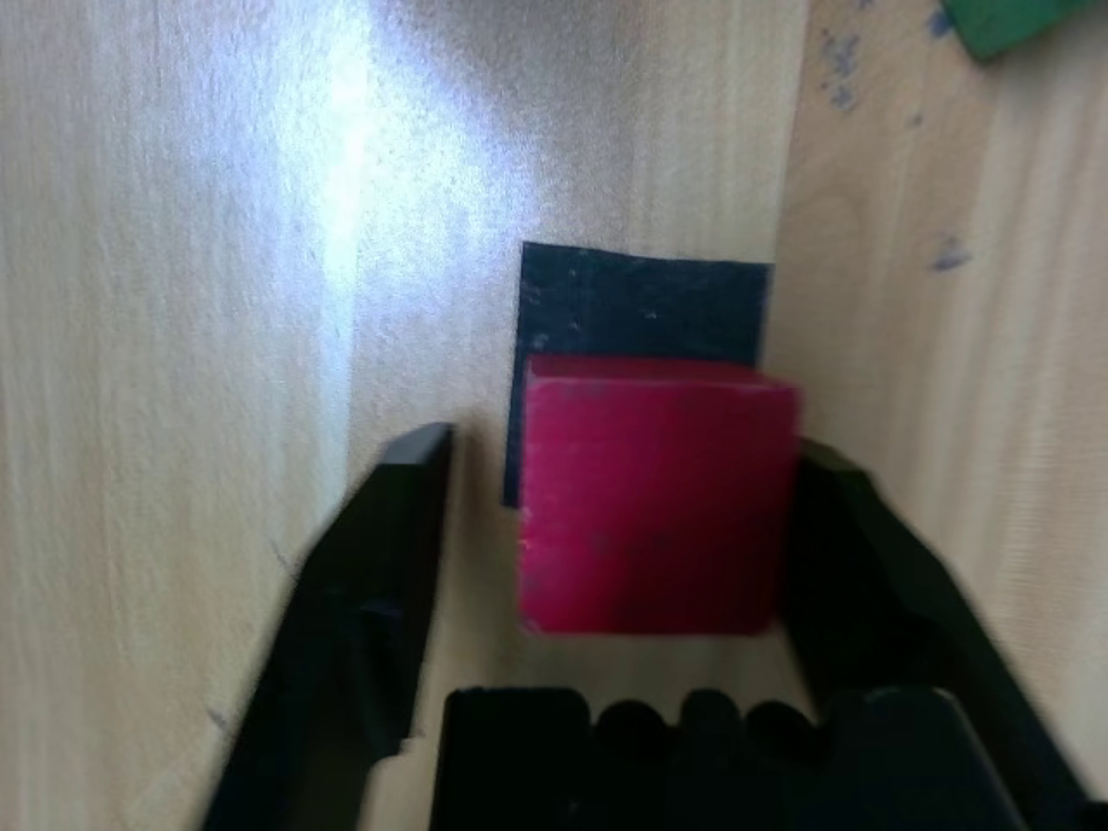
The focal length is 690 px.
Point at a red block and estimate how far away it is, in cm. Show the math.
Pixel: (660, 463)
Edge pixels: (521, 493), (788, 501)
Apparent size = √((788 - 521)² + (501 - 493)²) = 267 px
Physical size ≈ 3.9 cm
Distance = focal length · physical size / apparent size = 690 · 3.9 / 267 = 10.1 cm
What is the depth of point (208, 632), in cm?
14.0
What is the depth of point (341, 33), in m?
0.120
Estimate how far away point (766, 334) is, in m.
0.132
